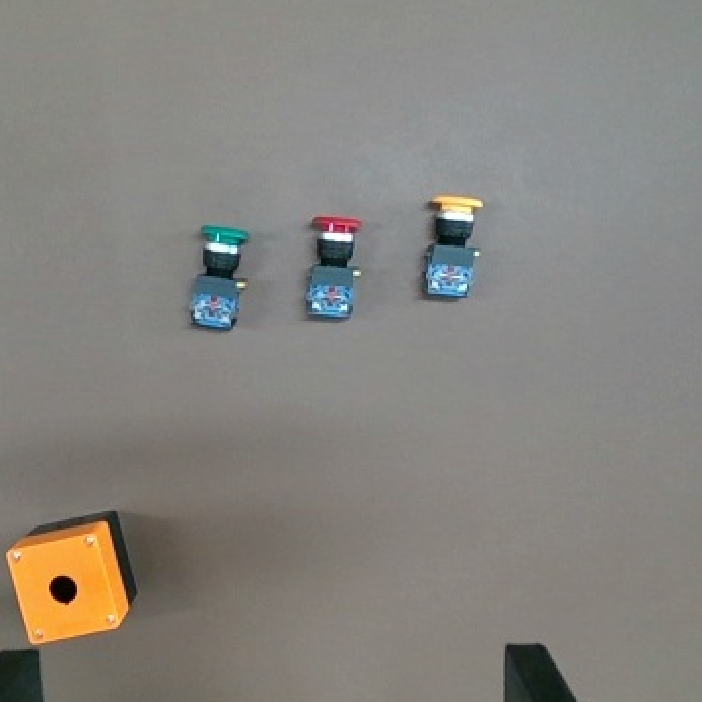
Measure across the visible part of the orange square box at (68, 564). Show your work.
Real span ≈ 8.9 cm
Opposite edges: (58, 521), (86, 633)
Apparent span = sqrt((86 - 58)^2 + (633 - 521)^2) = 115 px
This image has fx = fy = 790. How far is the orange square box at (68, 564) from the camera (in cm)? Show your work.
Depth = focal length * real span / apparent span = 790 * 8.9 / 115 = 61.1 cm
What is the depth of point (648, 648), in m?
0.670
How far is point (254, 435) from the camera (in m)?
0.648
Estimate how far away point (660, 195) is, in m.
0.626
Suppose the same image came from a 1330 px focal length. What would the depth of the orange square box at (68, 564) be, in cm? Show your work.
Depth = focal length * real span / apparent span = 1330 * 8.9 / 115 = 102.9 cm
